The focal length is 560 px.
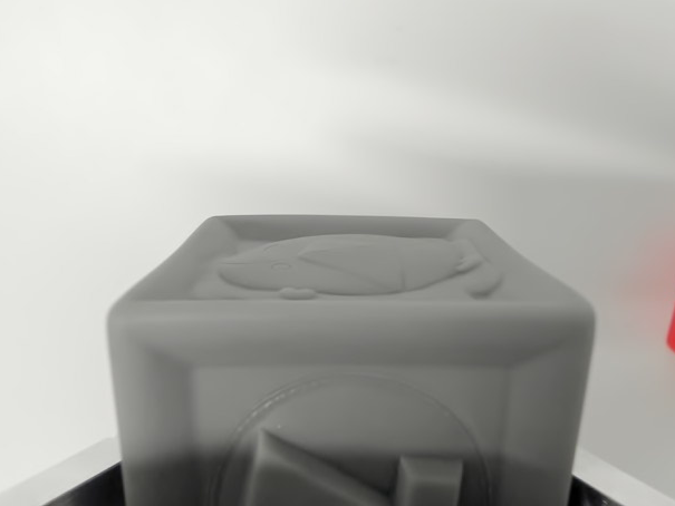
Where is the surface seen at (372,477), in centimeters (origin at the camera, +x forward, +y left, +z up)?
(7.2, -0.4, -2.9)

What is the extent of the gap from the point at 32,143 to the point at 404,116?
14.5 centimetres

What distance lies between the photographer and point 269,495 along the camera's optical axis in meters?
0.070

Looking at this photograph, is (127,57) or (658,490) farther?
(658,490)

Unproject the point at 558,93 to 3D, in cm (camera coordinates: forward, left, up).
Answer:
(21.3, -8.3, 6.0)

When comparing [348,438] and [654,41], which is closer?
[348,438]

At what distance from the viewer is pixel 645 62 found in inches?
8.24

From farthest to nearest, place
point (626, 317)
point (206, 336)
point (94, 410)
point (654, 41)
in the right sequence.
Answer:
point (94, 410)
point (626, 317)
point (654, 41)
point (206, 336)

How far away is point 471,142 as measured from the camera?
0.219 m

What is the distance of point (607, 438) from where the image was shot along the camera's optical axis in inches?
9.90

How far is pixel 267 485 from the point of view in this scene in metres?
0.069

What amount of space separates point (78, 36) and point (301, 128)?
8.8cm

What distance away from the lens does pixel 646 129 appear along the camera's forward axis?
215 millimetres

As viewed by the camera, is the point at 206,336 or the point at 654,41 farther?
the point at 654,41

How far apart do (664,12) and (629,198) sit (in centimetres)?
6.9

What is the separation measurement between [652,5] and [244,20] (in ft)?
0.486

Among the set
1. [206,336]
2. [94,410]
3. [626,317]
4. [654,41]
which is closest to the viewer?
[206,336]

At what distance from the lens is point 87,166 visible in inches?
8.94

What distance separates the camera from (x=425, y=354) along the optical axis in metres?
0.069

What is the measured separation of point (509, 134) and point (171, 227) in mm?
139

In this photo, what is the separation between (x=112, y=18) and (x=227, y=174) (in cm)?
6.9

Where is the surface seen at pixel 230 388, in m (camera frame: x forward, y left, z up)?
(0.070, 0.013, -0.017)

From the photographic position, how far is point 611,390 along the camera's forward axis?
0.245 metres
